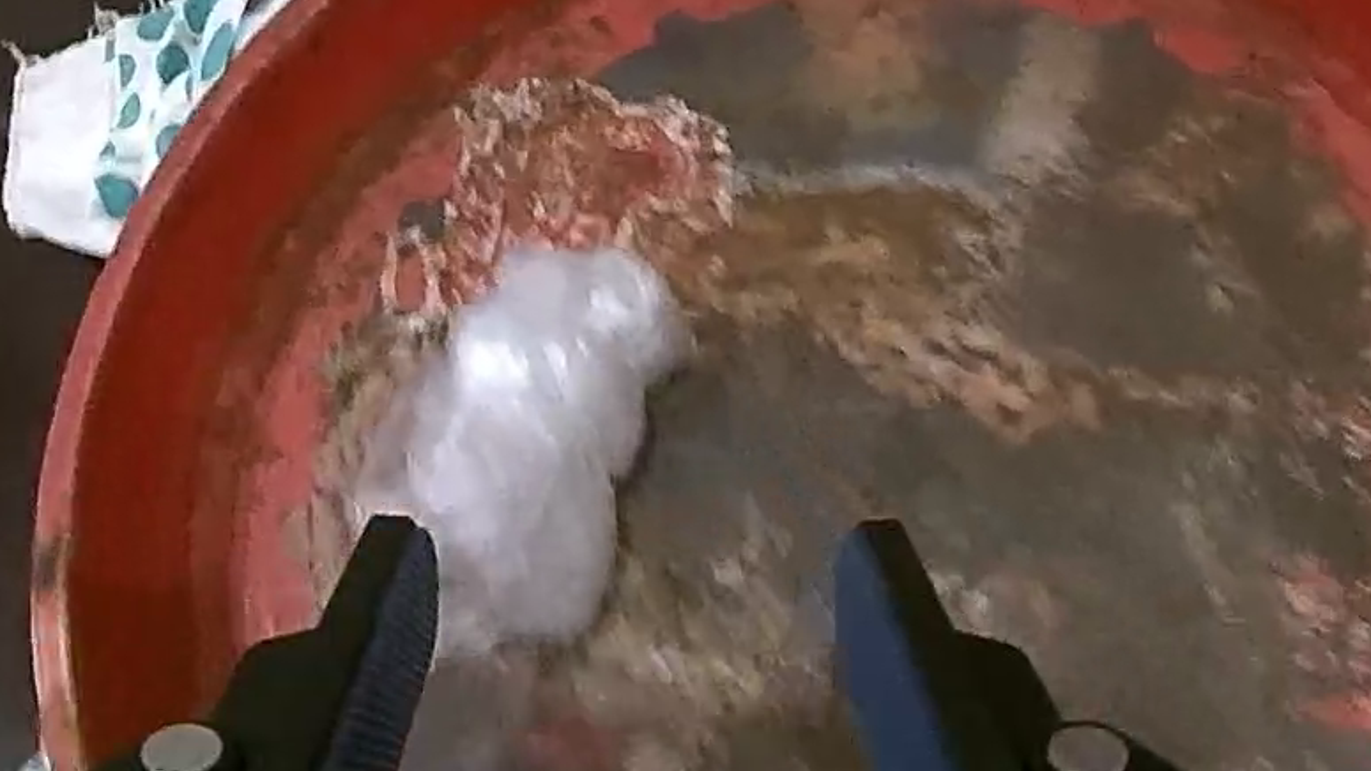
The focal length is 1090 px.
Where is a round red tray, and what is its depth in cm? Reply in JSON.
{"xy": [1088, 200], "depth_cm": 21.7}
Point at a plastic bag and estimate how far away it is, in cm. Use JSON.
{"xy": [519, 423], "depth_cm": 17.7}
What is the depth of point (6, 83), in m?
0.515
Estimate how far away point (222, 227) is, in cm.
22.9
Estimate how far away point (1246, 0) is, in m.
0.228
